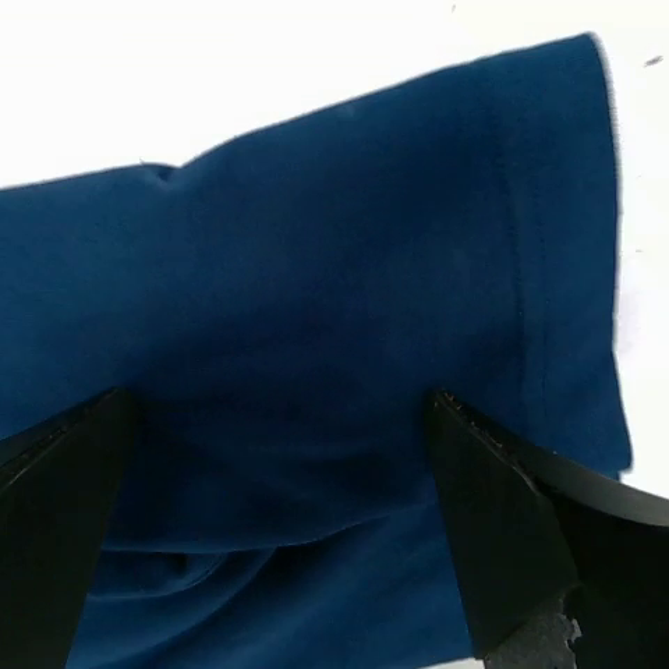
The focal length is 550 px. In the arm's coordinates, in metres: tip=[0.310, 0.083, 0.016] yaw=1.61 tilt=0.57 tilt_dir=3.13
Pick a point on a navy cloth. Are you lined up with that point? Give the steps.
Navy cloth: at (377, 250)
Spot straight below the gripper: (278, 403)
Offset right in the image ≈ 0.026 m
Offset up in the image ≈ 0.041 m
Image right, in the arm's axes = (cos(yaw), sin(yaw)) = (cos(1.61), sin(1.61)) = (-0.039, 0.999)
Image up, in the arm's axes = (-sin(yaw), cos(yaw)) = (-0.999, -0.039)
Move = offset right × image right + offset up × image up = 0.026 × (-0.039, 0.999) + 0.041 × (-0.999, -0.039) = (-0.042, 0.024) m
Goal = tip + move = (0.310, 0.083) + (-0.042, 0.024) = (0.268, 0.107) m
Distance to move = √((-0.042)² + 0.024²) = 0.048 m
Lined up (within 0.02 m)? 0.048 ≥ 0.02, so no
